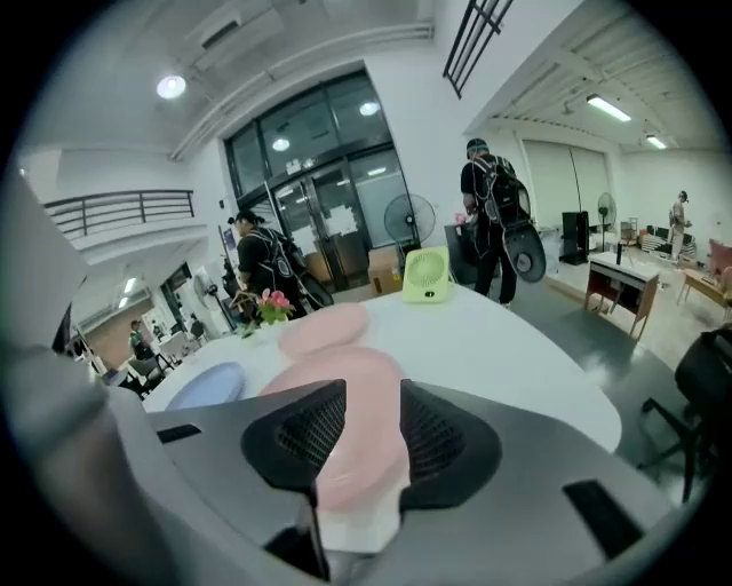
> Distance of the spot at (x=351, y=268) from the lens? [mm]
3968mm, roughly.
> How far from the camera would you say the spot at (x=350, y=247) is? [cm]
Depth: 377.8cm.
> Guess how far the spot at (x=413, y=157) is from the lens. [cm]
About 274.9cm.
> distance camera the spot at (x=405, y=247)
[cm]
354.4cm or so.
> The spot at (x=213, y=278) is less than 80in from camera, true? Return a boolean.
false
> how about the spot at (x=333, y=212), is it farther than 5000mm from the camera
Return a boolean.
false
